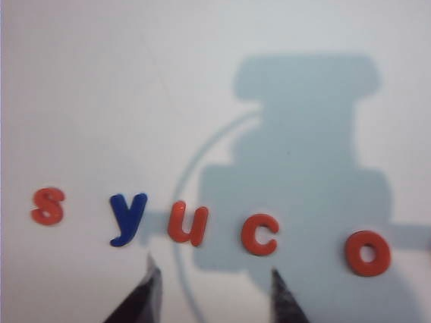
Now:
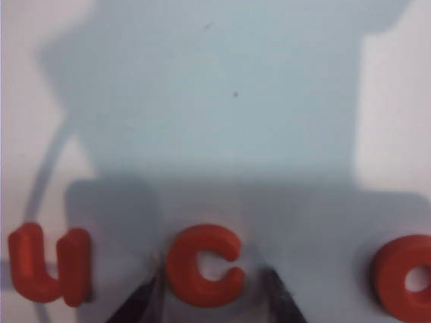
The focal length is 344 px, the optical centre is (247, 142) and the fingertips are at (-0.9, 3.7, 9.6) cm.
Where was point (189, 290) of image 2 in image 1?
[251, 245]
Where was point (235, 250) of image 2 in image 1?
[276, 228]
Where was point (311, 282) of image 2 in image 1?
[312, 252]
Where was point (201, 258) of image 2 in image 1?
[258, 230]
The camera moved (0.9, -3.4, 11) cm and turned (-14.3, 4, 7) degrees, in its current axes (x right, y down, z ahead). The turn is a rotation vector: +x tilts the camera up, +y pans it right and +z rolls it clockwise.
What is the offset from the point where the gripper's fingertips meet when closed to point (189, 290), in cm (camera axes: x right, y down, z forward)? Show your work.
In image 1: (251, 245)
Lens distortion: small
With the camera's turn undone = (251, 245) rotated by (14.3, -4, -7) degrees = (234, 157)
Disparity in y = 157 - 290 = -133 px
Pixels from centre = 157 - 142 = 15 px
Depth = (focal length * move down - pixels from centre * move ahead) / disparity = (344 * (-3.4) - 15 * 11) / (-133) = (-1169.6 - 165) / (-133) = -1334.6 / (-133) = 10.0 cm
Right of the camera = (x - centre x) * depth / focal length = (189 - 247) * 10.0 / 344 = -1.7 cm
Down from the camera = (y - centre y) * depth / focal length = (290 - 142) * 10.0 / 344 = 4.3 cm
From the fingertips = (right, down, depth) - fingertips = (-1.7, 4.3, 10.0) - (-0.9, 3.7, 9.6) = (-0.8, 0.6, 0.4) cm
Would the fingertips close on that exact spot? yes
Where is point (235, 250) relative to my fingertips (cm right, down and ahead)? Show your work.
In image 1: (276, 228)
Lens distortion: small
With the camera's turn undone = (276, 228) rotated by (14.3, -4, -7) degrees = (256, 138)
Disparity in y = 138 - 250 = -112 px
Pixels from centre = 138 - 142 = -4 px
Depth = (focal length * move down - pixels from centre * move ahead) / disparity = (344 * (-3.4) - (-4) * 11) / (-112) = (-1169.6 - (-44)) / (-112) = -1125.6 / (-112) = 10.0 cm
Right of the camera = (x - centre x) * depth / focal length = (235 - 247) * 10.0 / 344 = -0.3 cm
Down from the camera = (y - centre y) * depth / focal length = (250 - 142) * 10.0 / 344 = 3.1 cm
From the fingertips = (right, down, depth) - fingertips = (-0.3, 3.1, 10.0) - (-0.9, 3.7, 9.6) = (0.6, -0.6, 0.4) cm
Would the fingertips close on that exact spot? maybe
